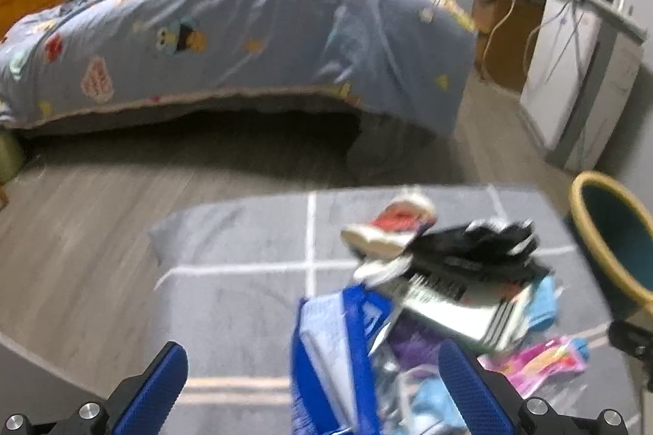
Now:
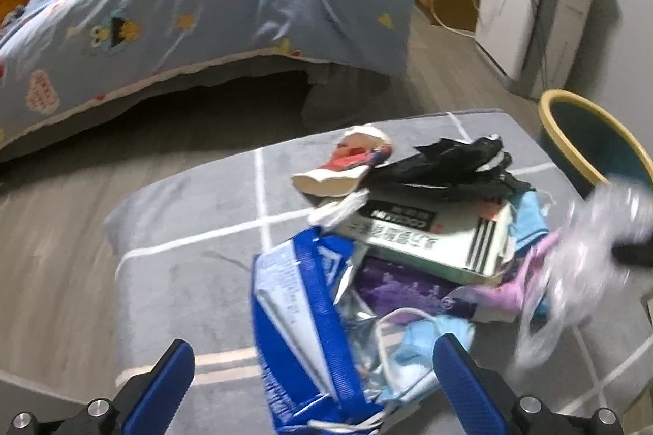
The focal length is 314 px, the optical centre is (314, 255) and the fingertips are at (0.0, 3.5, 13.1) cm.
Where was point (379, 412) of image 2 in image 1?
out of view
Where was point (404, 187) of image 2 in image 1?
[443, 262]
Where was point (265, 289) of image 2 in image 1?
[310, 332]
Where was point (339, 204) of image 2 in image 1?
[384, 266]
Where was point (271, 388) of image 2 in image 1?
[299, 416]
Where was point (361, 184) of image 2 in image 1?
[405, 250]
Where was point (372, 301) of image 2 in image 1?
[399, 355]
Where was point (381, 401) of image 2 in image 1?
out of view
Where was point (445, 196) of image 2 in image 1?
[476, 275]
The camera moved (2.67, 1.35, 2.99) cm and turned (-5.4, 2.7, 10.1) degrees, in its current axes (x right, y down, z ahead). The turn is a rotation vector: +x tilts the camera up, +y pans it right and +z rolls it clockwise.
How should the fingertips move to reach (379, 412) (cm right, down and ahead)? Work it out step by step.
In image 1: out of view, so can't triangulate
Depth by eye: about 16.1 cm
Right of the camera: about 3.7 cm
Down from the camera: about 9.0 cm
Offset = (right, down, depth) - fingertips = (3.7, 9.0, 16.1) - (0.0, 3.5, 13.1) = (3.7, 5.5, 3.0) cm
Would closing now pinch that exact spot? no
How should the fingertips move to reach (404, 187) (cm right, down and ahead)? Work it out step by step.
In image 1: (443, 262)
Lens distortion: too large to triangulate
Depth by eye: about 21.1 cm
Right of the camera: about 6.3 cm
Down from the camera: about -4.8 cm
Offset = (right, down, depth) - fingertips = (6.3, -4.8, 21.1) - (0.0, 3.5, 13.1) = (6.3, -8.3, 8.0) cm
Would closing now pinch that exact spot? no
